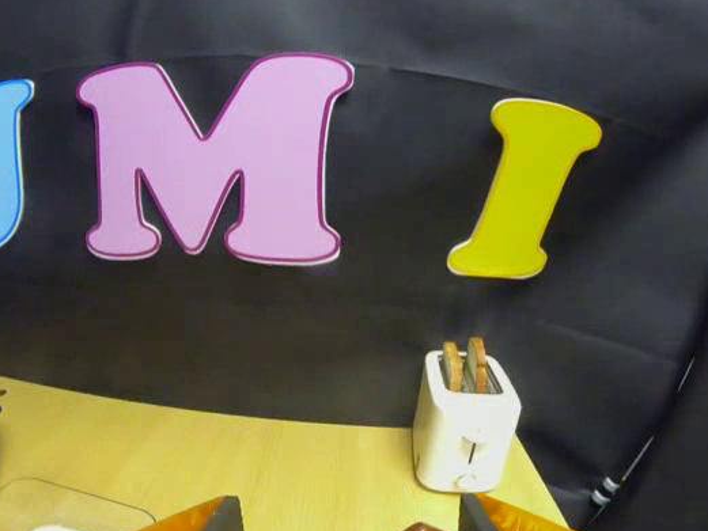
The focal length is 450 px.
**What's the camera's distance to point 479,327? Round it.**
approx. 64 cm

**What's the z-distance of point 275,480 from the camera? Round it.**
approx. 55 cm

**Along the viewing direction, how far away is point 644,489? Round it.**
approx. 53 cm

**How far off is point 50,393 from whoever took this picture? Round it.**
approx. 66 cm

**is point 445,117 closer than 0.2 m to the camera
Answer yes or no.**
no

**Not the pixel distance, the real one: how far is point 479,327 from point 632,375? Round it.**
approx. 29 cm

